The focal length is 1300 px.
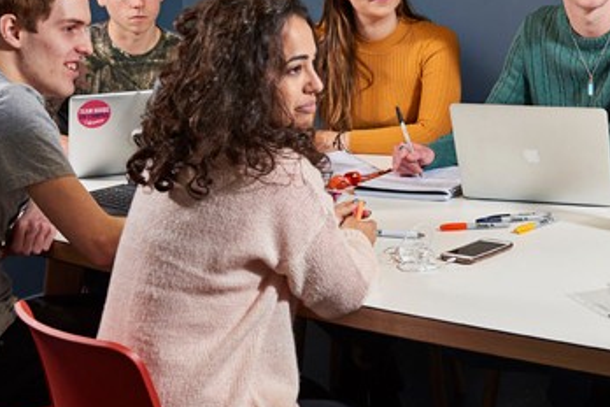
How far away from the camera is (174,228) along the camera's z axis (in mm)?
1834

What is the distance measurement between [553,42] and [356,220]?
3.91 ft

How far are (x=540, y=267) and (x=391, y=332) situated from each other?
34 centimetres

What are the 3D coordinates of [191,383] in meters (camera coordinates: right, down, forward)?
(-0.16, 0.25, 1.82)

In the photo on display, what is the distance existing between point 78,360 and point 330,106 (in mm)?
2013

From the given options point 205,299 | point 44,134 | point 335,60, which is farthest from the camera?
point 335,60

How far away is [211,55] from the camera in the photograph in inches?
74.0

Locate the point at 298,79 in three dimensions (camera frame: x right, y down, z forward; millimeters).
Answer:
(-9, -188, 1969)

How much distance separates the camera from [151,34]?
3.85m

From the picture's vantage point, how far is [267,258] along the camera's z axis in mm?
1834

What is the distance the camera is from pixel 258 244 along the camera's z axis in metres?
1.82

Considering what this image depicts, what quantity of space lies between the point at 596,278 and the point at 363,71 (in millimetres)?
1673

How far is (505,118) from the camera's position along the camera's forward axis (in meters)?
2.58

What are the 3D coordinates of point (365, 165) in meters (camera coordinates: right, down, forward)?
(0.14, -0.09, 3.05)

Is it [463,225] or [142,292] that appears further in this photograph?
[463,225]

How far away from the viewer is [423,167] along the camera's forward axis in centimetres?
308

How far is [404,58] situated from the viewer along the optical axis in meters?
3.62

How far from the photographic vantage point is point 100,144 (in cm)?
308

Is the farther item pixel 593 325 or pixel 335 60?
pixel 335 60

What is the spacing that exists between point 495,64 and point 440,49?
482 millimetres

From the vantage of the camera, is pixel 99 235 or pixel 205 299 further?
pixel 99 235

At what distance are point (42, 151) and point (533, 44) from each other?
5.01ft

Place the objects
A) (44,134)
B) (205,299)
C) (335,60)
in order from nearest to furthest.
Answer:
(205,299) < (44,134) < (335,60)
